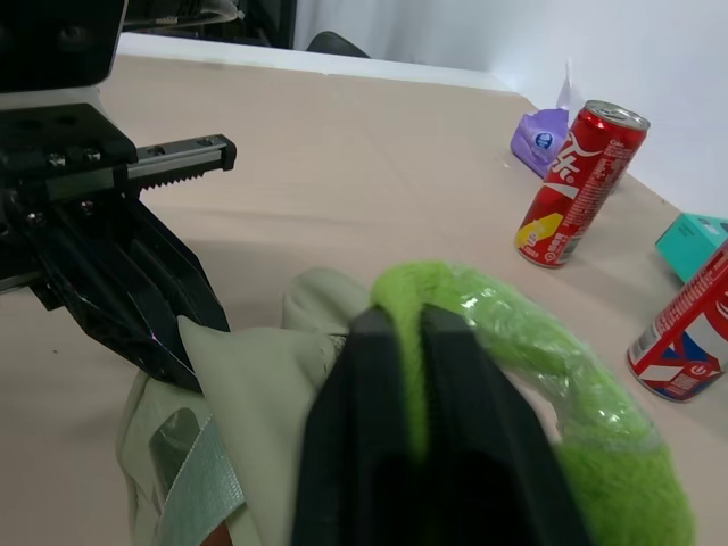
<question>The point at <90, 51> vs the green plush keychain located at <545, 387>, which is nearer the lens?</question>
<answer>The green plush keychain located at <545, 387> is nearer.</answer>
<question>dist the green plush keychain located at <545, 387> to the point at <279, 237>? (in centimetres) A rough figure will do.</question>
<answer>Somewhere around 30 cm.</answer>
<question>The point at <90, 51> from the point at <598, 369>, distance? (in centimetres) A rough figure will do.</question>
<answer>They're about 15 cm apart.</answer>
